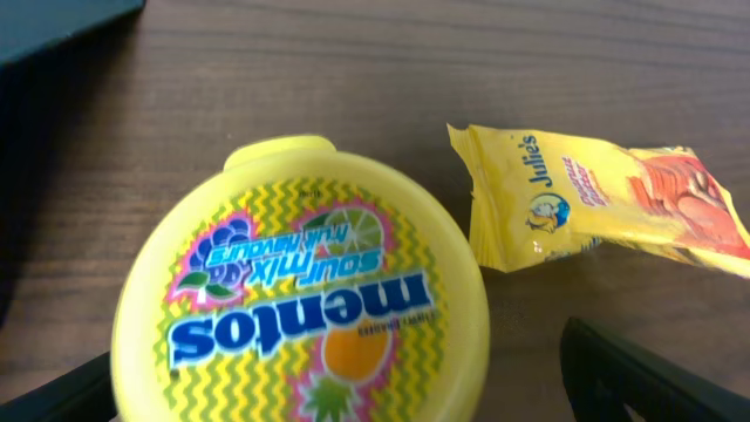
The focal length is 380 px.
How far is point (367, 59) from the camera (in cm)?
19.5
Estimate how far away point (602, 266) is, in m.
0.155
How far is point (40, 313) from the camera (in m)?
0.134
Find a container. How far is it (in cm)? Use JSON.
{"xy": [302, 305], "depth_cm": 5.9}
